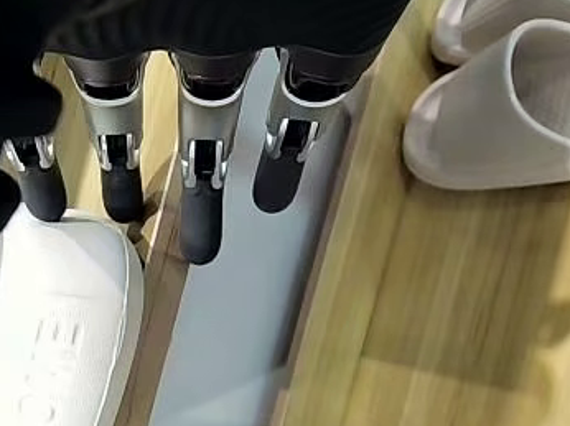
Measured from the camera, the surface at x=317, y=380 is 44 cm away.
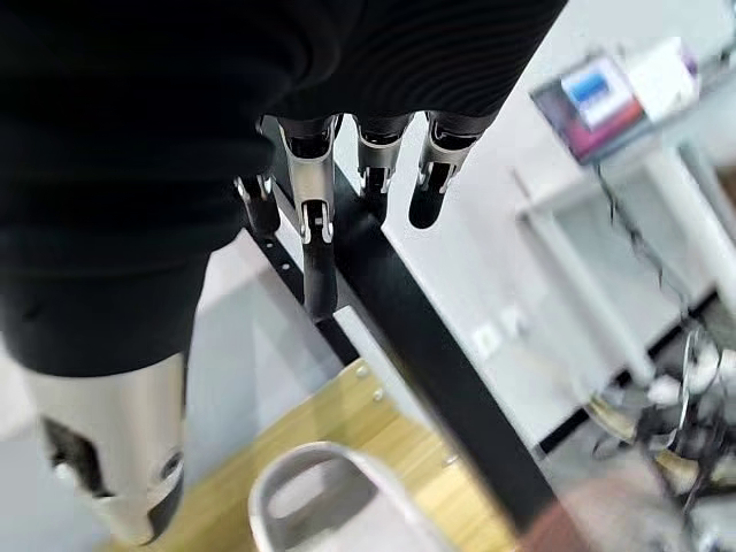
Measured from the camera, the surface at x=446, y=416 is 14 cm away.
